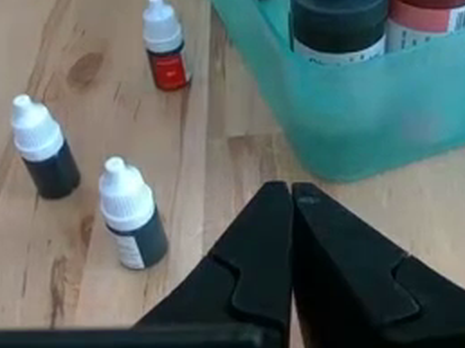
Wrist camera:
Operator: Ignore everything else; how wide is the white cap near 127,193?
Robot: 0.7 inches
